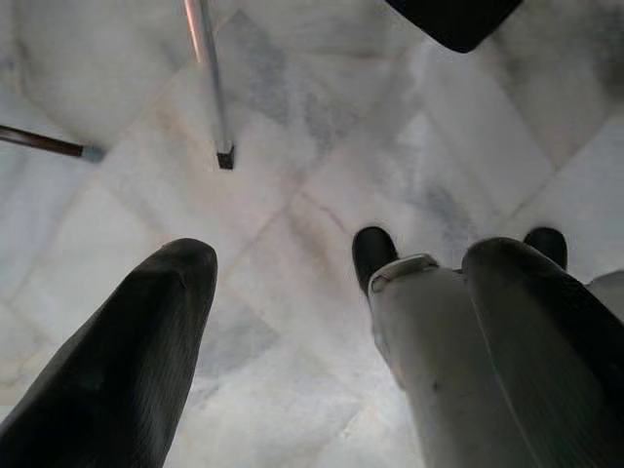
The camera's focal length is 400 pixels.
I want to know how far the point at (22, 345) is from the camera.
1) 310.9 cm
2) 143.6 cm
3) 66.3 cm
3) 66.3 cm
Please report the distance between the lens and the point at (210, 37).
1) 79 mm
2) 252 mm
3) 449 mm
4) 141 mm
3) 449 mm
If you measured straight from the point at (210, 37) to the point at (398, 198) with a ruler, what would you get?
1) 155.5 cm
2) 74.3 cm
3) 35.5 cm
3) 35.5 cm
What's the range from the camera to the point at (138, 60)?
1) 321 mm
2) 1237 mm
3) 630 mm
3) 630 mm
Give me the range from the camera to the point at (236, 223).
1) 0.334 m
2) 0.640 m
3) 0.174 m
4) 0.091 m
2) 0.640 m
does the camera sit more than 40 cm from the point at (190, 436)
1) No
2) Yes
2) Yes
